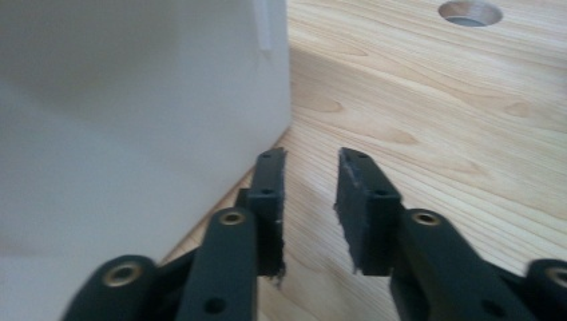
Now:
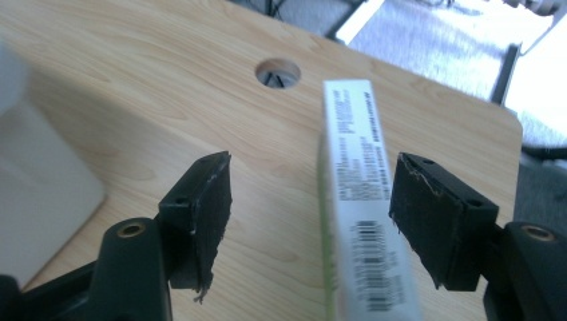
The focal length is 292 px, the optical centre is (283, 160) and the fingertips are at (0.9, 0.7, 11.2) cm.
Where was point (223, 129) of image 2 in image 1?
[417, 64]
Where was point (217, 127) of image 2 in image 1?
[408, 63]
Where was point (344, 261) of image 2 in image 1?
out of view
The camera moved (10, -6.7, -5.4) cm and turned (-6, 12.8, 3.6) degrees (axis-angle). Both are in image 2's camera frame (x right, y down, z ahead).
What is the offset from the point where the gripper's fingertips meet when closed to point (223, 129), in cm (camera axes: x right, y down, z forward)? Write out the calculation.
In image 1: (417, 64)
Lens distortion: small
Without the rotation = (417, 64) rotated by (6, -12.8, -3.6) degrees = (341, 31)
Disparity in x = 341 - 223 = 118 px
Pixels from centre = 341 - 283 = 58 px
Depth = (focal length * move right - pixels from centre * move ahead) / disparity = (292 * 10 - 58 * (-5.4)) / 118 = (2920 - (-313.2)) / 118 = 3233.2 / 118 = 27.4 cm
Right of the camera = (x - centre x) * depth / focal length = (223 - 283) * 27.4 / 292 = -5.6 cm
Down from the camera = (y - centre y) * depth / focal length = (129 - 160) * 27.4 / 292 = -2.9 cm
Offset = (right, down, depth) - fingertips = (-5.6, -2.9, 27.4) - (0.9, 0.7, 11.2) = (-6.5, -3.6, 16.2) cm
Would the fingertips close on that exact spot? no
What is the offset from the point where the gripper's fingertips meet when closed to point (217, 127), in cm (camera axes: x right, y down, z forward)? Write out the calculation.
In image 1: (408, 63)
Lens distortion: small
Without the rotation = (408, 63) rotated by (6, -12.8, -3.6) degrees = (333, 30)
Disparity in x = 333 - 217 = 116 px
Pixels from centre = 333 - 283 = 50 px
Depth = (focal length * move right - pixels from centre * move ahead) / disparity = (292 * 10 - 50 * (-5.4)) / 116 = (2920 - (-270)) / 116 = 3190 / 116 = 27.5 cm
Right of the camera = (x - centre x) * depth / focal length = (217 - 283) * 27.5 / 292 = -6.2 cm
Down from the camera = (y - centre y) * depth / focal length = (127 - 160) * 27.5 / 292 = -3.1 cm
Offset = (right, down, depth) - fingertips = (-6.2, -3.1, 27.5) - (0.9, 0.7, 11.2) = (-7.1, -3.8, 16.3) cm
Would the fingertips close on that exact spot? no
